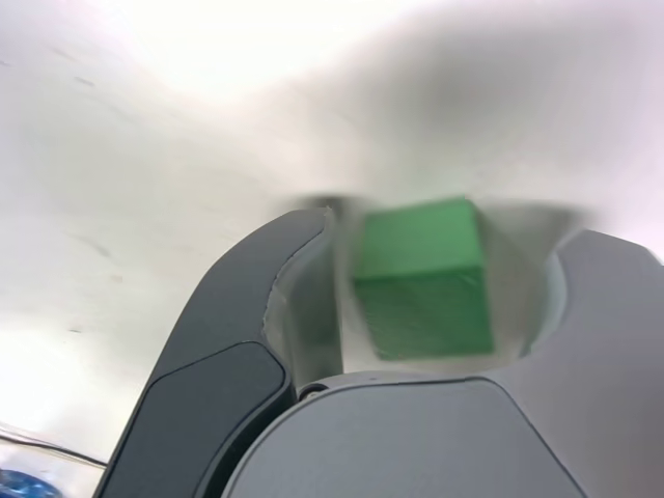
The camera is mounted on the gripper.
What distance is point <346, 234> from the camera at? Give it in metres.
0.161
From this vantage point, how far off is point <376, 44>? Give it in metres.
0.119
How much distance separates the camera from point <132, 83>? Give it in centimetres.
13.9
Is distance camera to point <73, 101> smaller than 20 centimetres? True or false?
True
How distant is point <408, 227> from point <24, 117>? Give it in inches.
6.0
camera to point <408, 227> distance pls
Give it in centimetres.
13.8
